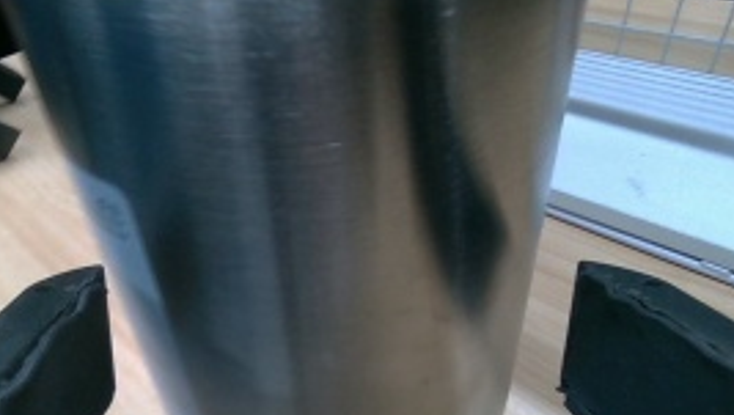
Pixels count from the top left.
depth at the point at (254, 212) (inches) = 3.3
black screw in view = 0
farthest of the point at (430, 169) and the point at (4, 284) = point at (4, 284)
